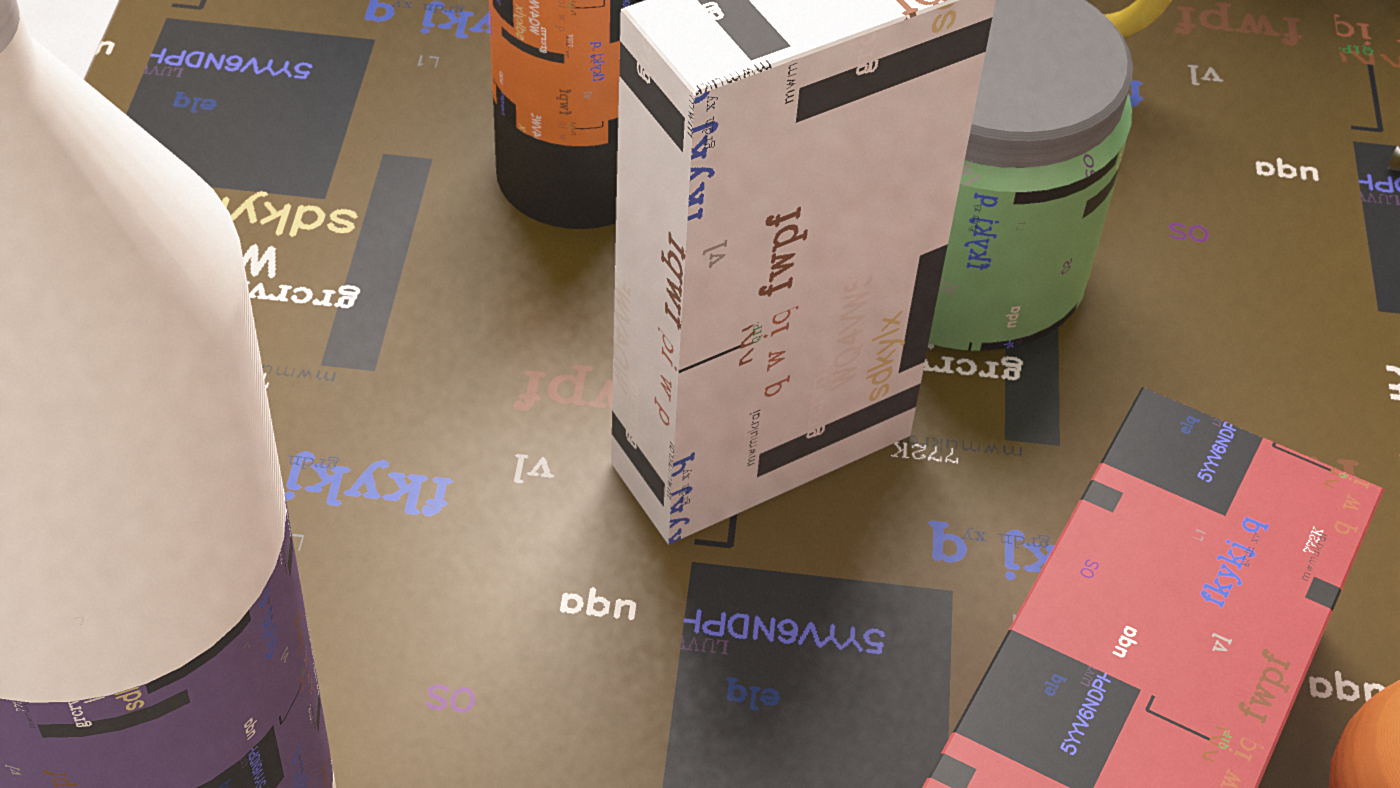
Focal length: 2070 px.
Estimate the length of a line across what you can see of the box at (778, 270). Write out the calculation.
Actual span ≈ 9.9 cm
Edges: (615, 267), (941, 274)
Span in the image = √((941 - 615)² + (274 - 267)²) = 326 px
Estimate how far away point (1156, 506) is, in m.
0.577
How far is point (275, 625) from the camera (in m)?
0.455
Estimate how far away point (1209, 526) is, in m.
0.573
